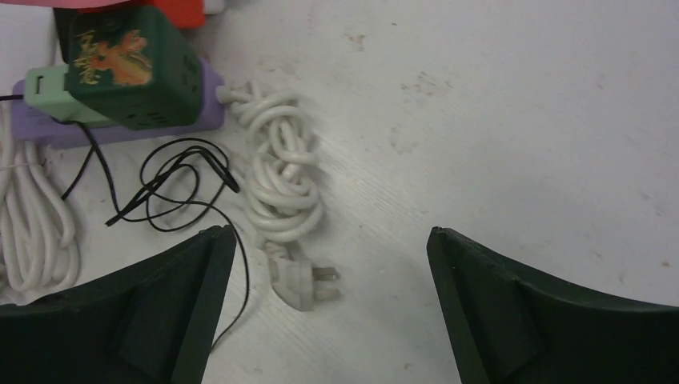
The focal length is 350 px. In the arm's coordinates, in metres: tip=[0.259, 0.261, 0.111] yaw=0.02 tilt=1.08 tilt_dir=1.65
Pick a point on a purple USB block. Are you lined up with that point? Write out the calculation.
Purple USB block: at (36, 128)
Going straight down, the gripper lands at: (350, 245)
Error right in the picture ≈ -0.236 m
Error up in the picture ≈ 0.089 m
Picture right, in the arm's axes = (cos(yaw), sin(yaw)) = (cos(0.02), sin(0.02)) = (1.000, 0.020)
Picture up, in the arm's axes = (-sin(yaw), cos(yaw)) = (-0.020, 1.000)
Move = error right * picture right + error up * picture up = -0.236 * (1.000, 0.020) + 0.089 * (-0.020, 1.000) = (-0.238, 0.084) m
New position = tip + move = (0.259, 0.261) + (-0.238, 0.084) = (0.021, 0.345) m
Distance to move = sqrt((-0.238)^2 + 0.084^2) = 0.252 m
Lined up (within 0.02 m)? 0.252 >= 0.02, so no
